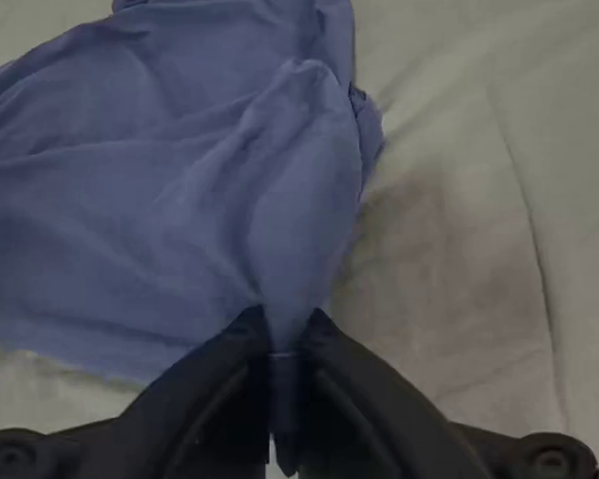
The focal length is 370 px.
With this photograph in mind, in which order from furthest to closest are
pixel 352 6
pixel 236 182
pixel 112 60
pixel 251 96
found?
pixel 112 60
pixel 352 6
pixel 251 96
pixel 236 182

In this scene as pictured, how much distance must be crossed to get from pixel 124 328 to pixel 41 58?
301 millimetres

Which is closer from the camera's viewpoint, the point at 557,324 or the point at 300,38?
the point at 557,324

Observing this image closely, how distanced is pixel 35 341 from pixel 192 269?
0.391 ft

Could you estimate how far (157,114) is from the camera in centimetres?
23.1

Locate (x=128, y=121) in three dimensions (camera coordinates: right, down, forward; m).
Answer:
(-0.122, -0.079, 0.236)

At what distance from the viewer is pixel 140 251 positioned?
0.19 m

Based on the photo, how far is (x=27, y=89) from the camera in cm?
28.1

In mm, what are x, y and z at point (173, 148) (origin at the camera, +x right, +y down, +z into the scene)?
(-75, -52, 209)

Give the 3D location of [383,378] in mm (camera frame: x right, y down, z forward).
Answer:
(18, 31, 78)

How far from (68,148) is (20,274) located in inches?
3.68

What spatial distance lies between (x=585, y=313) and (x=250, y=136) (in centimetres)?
19.5

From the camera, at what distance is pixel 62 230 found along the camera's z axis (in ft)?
0.67

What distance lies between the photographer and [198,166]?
19.8 cm

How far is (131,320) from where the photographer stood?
0.617 ft

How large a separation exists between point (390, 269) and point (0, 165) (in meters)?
0.28

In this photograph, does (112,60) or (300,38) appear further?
(112,60)

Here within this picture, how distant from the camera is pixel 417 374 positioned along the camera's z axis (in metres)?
0.15

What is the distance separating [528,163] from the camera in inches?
6.75

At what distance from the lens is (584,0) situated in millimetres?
193

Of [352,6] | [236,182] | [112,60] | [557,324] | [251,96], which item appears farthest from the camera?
[112,60]

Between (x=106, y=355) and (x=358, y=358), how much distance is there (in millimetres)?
157

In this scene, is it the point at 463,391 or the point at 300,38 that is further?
the point at 300,38
